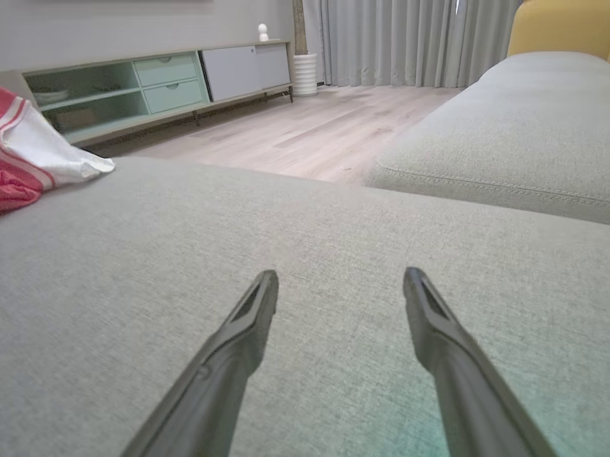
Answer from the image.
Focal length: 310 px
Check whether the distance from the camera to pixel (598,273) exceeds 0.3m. no
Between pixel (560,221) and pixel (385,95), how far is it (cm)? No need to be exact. 302cm
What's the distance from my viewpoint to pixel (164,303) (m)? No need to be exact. 0.18m
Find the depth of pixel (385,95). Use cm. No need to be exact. 293cm
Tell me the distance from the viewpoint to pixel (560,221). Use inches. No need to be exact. 9in
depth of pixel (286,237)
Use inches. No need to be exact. 9in
